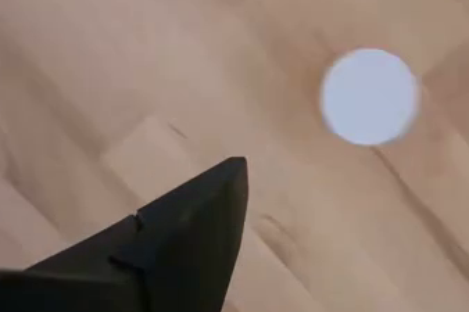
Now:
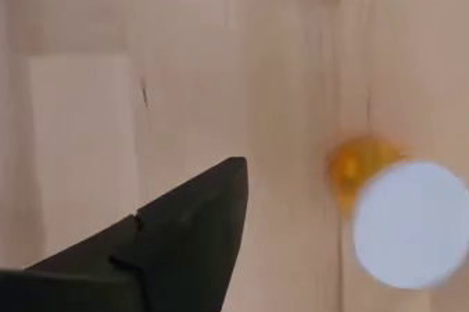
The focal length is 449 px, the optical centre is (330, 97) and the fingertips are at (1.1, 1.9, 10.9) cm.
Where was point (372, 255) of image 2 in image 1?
[345, 124]
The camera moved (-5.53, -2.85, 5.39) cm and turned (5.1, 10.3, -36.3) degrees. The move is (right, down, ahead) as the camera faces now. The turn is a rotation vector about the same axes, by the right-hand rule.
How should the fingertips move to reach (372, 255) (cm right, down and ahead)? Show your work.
Match in image 1: (345, 124)
Lens distortion: small
With the camera's turn undone = (345, 124) rotated by (-5.1, -10.3, 36.3) degrees = (237, 141)
Parallax in x = 237 − 372 = -135 px
Pixels from centre = 237 − 330 = -93 px
Depth = (focal length × move right − pixels from centre × move ahead) ÷ parallax = (449 × (-5.53) − (-93) × 5.39) ÷ (-135) = (-2482.97 − (-501.27)) ÷ (-135) = -1981.7 ÷ (-135) = 14.7 cm
Right of the camera = (x − centre x) × depth ÷ focal length = (372 − 330) × 14.7 ÷ 449 = 1.4 cm
Down from the camera = (y − centre y) × depth ÷ focal length = (255 − 97) × 14.7 ÷ 449 = 5.2 cm
From the fingertips = (right, down, depth) − fingertips = (1.4, 5.2, 14.7) − (1.1, 1.9, 10.9) = (0.3, 3.3, 3.8) cm
Would closing now pinch that exact spot? no
